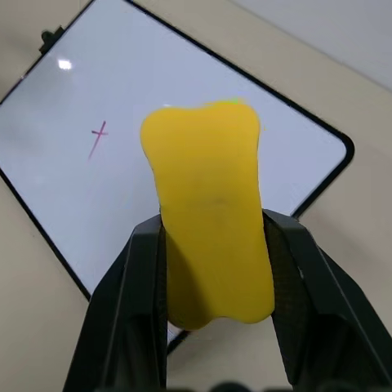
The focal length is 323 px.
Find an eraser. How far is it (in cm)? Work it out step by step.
Pixel: (211, 212)
Edge pixels: (197, 108), (221, 317)
Size in pixels = sqrt((221 - 197)^2 + (317 - 108)^2) = 210 px
Actual size ≈ 5.9 cm
Distance from the camera = focal length * actual size / size in pixels = 323 * 5.9 / 210 = 9.1 cm
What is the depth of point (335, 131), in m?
0.20
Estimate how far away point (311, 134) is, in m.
0.20
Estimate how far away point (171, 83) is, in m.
0.25
